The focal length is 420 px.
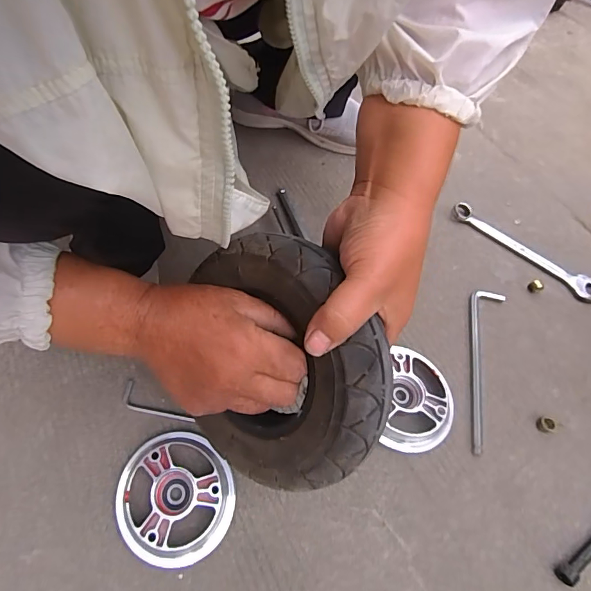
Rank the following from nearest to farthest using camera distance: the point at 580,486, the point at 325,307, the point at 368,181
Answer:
1. the point at 325,307
2. the point at 368,181
3. the point at 580,486

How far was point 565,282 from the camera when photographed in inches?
22.58

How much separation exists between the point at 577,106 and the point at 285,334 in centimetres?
77.3

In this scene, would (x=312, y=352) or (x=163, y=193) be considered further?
(x=312, y=352)

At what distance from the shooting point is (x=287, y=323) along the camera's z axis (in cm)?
29.6

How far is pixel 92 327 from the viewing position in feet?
0.85

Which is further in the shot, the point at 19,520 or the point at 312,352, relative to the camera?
the point at 19,520

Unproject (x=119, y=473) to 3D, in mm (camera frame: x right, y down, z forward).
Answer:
(-171, 168, 394)

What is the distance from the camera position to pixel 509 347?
0.53m

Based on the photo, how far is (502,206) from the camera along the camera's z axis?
2.067 ft

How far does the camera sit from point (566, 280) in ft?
1.90

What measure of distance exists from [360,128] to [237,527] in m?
0.36

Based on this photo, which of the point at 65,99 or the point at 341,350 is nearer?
the point at 65,99

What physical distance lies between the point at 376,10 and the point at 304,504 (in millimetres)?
397

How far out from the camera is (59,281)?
248 millimetres

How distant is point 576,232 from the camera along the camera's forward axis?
62.0cm

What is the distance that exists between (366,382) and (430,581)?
25.0 cm

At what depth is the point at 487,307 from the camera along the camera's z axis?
0.55 meters

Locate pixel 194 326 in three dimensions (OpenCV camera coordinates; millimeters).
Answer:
(-68, 19, 265)

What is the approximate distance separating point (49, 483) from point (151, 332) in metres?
0.23

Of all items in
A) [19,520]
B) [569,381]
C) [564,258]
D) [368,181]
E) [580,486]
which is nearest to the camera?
[368,181]

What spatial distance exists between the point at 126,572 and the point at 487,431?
0.37 meters

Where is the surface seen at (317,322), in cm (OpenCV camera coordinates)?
(1.0, 1.4, 25.0)
